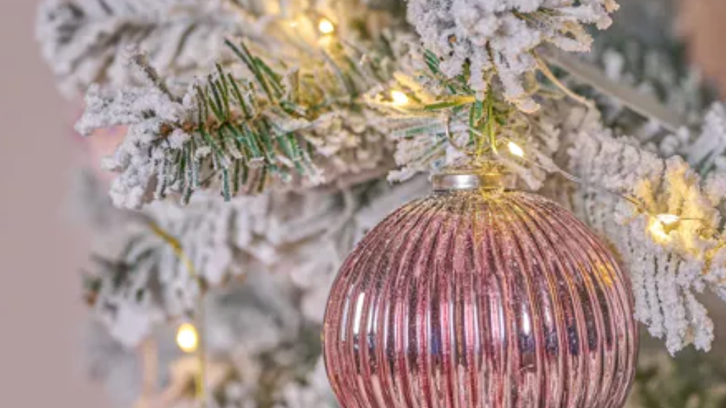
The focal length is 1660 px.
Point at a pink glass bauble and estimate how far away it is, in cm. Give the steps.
Position in the image: (481, 334)
Endpoints: (345, 263), (619, 407)
Span in the image = √((619 - 345)² + (407 - 263)²) = 310 px
True span ≈ 8.0 cm
Distance from the camera = focal length · true span / span in the image = 1660 · 8.0 / 310 = 42.8 cm
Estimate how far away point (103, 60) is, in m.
0.515
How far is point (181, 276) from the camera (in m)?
0.539
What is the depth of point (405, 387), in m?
0.429
